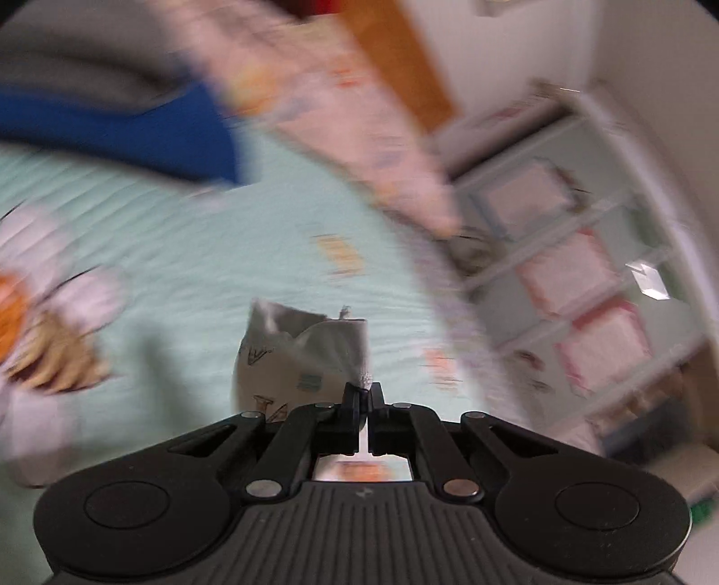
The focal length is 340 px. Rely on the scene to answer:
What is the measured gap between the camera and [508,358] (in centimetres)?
221.9

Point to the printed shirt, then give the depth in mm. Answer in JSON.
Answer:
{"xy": [296, 360], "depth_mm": 137}

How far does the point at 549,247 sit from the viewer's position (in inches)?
82.65

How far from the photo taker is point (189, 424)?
18.1cm

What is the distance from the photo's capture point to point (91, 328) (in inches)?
5.84

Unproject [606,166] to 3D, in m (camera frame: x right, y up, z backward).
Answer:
(1.837, 1.096, -1.856)

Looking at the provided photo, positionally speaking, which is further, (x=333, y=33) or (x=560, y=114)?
(x=560, y=114)

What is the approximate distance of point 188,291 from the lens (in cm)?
23.5

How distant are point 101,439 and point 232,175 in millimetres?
262

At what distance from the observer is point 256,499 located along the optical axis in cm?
5.8

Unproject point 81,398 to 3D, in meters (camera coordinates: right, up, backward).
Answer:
(-0.148, -0.046, -0.125)

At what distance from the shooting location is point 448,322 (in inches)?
37.08

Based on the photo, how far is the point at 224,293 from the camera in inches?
10.65

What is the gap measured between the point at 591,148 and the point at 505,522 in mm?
2837

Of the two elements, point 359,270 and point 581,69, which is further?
point 581,69

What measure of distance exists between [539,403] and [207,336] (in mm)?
2404

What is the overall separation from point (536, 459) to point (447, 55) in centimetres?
182.0

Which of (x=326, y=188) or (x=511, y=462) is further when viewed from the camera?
(x=326, y=188)
